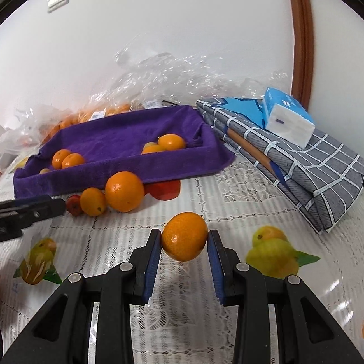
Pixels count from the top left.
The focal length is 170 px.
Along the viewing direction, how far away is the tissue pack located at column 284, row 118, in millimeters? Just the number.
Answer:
240
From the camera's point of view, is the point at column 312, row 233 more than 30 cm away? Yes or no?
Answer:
No
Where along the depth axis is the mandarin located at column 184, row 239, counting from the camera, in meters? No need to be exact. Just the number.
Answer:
0.10
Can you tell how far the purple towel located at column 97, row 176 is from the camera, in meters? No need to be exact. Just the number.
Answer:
0.20
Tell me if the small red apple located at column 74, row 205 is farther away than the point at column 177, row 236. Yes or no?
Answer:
Yes
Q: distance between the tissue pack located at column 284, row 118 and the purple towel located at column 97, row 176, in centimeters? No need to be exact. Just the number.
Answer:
30
